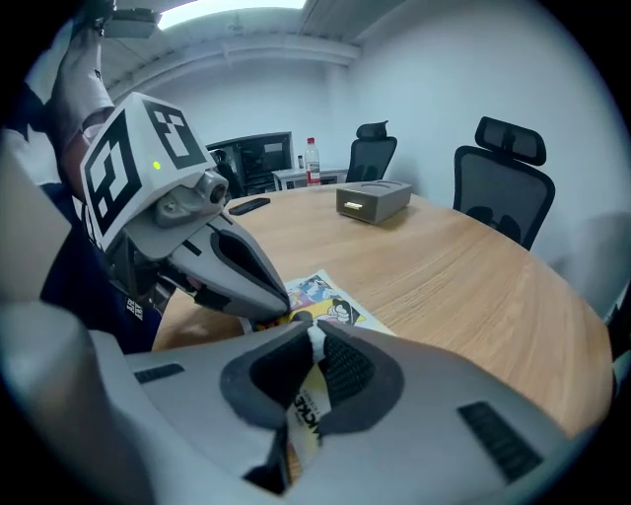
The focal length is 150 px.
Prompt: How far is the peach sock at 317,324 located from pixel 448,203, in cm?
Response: not in the image

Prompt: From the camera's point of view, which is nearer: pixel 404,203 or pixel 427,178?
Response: pixel 404,203

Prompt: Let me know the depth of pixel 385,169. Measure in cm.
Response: 108.4 cm

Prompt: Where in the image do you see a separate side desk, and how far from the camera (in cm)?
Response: 295,178, 161.0 cm

